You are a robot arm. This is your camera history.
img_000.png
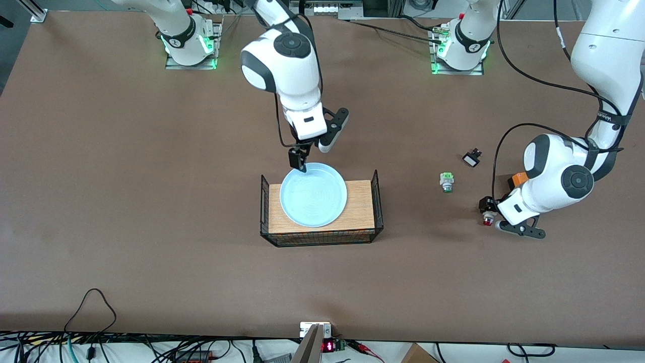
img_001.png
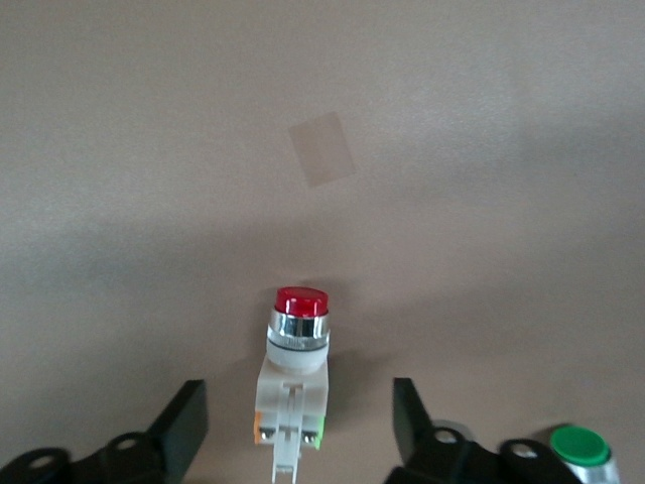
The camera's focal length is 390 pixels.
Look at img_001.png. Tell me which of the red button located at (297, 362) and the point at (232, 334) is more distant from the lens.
the point at (232, 334)
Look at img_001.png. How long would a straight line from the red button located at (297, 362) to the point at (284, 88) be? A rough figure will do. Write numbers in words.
twelve centimetres
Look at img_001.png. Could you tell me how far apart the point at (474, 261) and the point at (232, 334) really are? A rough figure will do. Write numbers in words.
twelve centimetres
